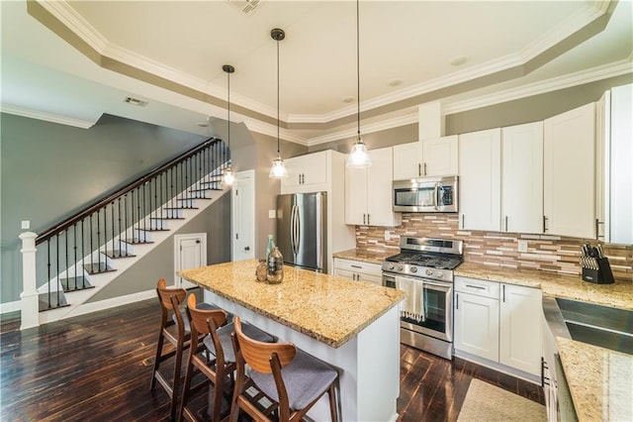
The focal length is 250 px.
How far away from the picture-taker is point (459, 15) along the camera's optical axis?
6.37 feet

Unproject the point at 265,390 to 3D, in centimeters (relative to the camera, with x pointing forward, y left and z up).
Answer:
(137, 28, -98)

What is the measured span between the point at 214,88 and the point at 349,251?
2.91 meters

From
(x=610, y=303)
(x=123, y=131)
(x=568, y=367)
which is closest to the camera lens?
(x=568, y=367)

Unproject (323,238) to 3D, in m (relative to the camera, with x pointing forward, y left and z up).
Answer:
(3.60, -0.11, -0.39)

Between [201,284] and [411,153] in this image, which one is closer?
[201,284]

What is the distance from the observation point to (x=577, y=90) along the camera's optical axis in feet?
8.04

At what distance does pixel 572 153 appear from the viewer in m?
2.18

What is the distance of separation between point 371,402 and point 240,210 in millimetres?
3266

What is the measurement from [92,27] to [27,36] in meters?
0.43

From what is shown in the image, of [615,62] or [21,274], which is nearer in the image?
[615,62]

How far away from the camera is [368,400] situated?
1555mm

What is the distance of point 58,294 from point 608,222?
6.48m

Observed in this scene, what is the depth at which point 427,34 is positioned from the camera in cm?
215

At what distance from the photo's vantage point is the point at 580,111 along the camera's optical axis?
209 centimetres

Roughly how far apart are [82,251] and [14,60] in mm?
3164

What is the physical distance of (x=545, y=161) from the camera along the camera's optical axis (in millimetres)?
2389

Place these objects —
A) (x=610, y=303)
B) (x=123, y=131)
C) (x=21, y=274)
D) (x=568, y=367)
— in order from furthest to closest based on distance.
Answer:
1. (x=123, y=131)
2. (x=21, y=274)
3. (x=610, y=303)
4. (x=568, y=367)

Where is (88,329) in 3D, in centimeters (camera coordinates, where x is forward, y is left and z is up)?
(334, 303, -157)

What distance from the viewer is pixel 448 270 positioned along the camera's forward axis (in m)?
2.64

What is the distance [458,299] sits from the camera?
2.61 metres

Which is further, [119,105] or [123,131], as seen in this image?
[123,131]

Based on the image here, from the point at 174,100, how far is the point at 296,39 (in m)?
1.73
